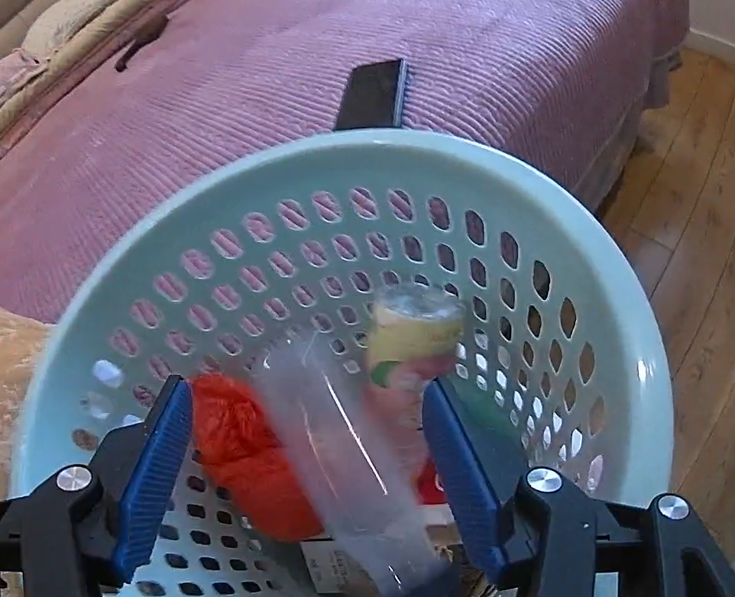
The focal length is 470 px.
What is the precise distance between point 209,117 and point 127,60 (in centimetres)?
71.0

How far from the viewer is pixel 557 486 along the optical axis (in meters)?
0.077

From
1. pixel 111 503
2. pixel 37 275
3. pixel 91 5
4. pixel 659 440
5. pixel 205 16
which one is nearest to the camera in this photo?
pixel 111 503

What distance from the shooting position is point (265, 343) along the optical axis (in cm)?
29.8

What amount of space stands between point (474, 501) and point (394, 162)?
16.0 centimetres

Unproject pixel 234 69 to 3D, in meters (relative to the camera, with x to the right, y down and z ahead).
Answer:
(-0.223, -0.399, 0.725)

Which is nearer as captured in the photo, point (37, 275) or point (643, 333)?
point (643, 333)

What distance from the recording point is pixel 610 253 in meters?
0.138

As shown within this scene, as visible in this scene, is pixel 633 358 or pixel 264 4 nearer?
pixel 633 358

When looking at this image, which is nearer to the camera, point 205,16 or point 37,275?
point 37,275

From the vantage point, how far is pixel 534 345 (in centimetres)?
21.4

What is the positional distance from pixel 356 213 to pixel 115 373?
0.157m

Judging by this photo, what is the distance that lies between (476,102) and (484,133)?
0.140ft

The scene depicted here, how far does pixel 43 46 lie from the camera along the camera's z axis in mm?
1146

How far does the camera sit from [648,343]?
0.119 m

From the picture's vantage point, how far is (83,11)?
1.168 meters

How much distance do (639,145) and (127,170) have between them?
1113 mm

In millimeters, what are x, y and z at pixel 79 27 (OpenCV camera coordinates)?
(-946, -911, 1165)

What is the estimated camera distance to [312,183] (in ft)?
0.751

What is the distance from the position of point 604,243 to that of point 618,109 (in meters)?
0.676

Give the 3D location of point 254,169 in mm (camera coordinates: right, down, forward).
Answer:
(-56, -64, 223)

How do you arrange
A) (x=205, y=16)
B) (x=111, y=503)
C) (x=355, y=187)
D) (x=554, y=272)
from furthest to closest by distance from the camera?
(x=205, y=16), (x=355, y=187), (x=554, y=272), (x=111, y=503)

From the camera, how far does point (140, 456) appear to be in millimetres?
88
